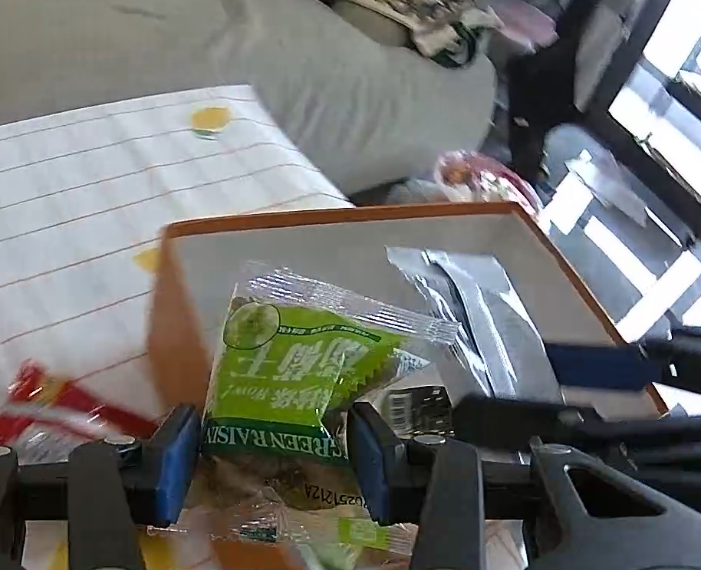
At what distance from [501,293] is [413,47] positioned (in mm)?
864

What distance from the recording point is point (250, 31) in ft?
2.455

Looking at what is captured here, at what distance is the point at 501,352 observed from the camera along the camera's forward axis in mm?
200

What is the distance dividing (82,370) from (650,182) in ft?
6.872

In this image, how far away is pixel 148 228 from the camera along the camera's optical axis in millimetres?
455

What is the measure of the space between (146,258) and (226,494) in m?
0.336

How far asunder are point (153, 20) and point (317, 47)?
25.1cm

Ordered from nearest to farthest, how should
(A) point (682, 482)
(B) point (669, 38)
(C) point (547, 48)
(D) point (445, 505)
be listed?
(D) point (445, 505) < (A) point (682, 482) < (C) point (547, 48) < (B) point (669, 38)

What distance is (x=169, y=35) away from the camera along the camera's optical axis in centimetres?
67.7

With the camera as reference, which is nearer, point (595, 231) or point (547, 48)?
point (547, 48)

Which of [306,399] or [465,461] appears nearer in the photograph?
[465,461]

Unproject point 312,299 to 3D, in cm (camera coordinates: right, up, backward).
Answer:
(-1.0, -0.4, -15.5)

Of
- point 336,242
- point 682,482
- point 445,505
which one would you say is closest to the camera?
point 445,505

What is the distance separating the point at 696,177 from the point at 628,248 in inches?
16.08

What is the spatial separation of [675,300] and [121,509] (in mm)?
2187

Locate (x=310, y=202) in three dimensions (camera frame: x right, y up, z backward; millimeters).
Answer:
(-38, 79, -551)

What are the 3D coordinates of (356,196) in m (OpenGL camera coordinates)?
(0.011, 0.156, -1.013)

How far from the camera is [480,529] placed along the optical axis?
0.075 metres

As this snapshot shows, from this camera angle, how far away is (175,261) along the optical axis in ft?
0.948

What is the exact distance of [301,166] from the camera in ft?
1.933

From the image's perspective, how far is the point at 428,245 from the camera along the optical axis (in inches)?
17.15

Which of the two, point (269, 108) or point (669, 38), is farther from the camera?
point (669, 38)

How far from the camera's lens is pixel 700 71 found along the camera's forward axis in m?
1.673
